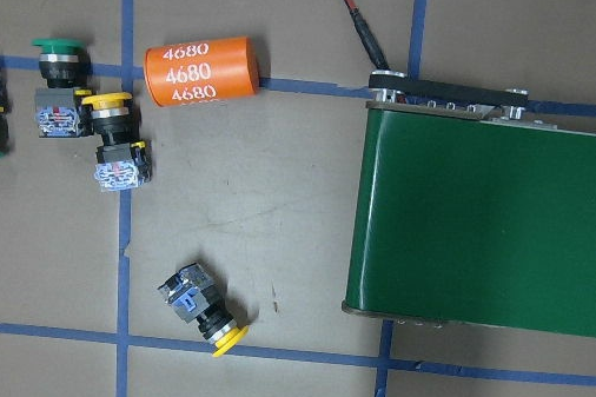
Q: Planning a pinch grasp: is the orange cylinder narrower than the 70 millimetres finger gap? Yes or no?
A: yes
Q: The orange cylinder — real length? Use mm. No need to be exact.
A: 85 millimetres
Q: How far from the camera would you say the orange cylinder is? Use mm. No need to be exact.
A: 415 millimetres
